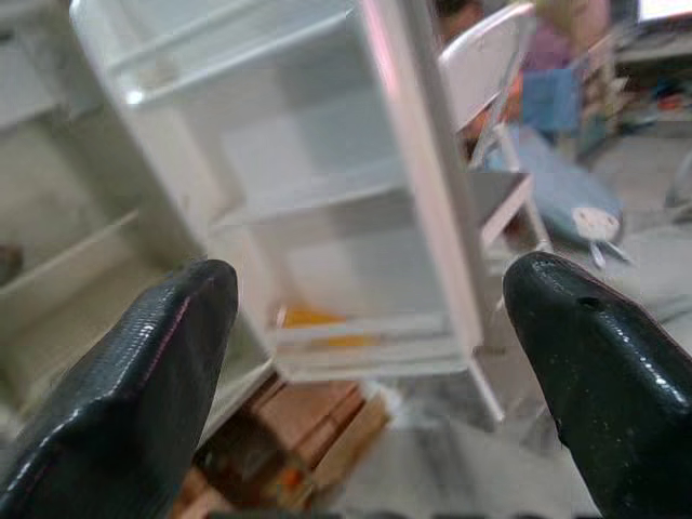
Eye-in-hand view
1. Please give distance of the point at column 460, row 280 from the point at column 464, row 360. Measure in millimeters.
about 158 millimeters
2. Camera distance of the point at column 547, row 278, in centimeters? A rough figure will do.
about 9 centimeters
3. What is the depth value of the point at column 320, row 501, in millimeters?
about 930 millimeters
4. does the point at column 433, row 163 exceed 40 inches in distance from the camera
no
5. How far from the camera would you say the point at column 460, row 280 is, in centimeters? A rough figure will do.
about 64 centimeters
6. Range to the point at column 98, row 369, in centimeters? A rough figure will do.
about 6 centimeters
